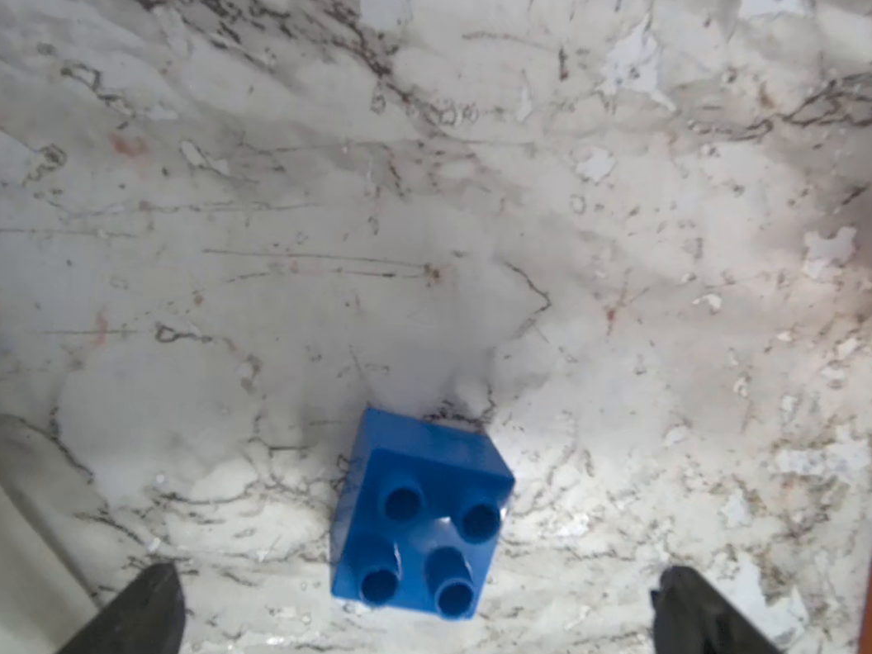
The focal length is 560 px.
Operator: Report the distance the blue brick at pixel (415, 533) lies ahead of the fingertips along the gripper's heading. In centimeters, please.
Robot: approx. 1.6 cm
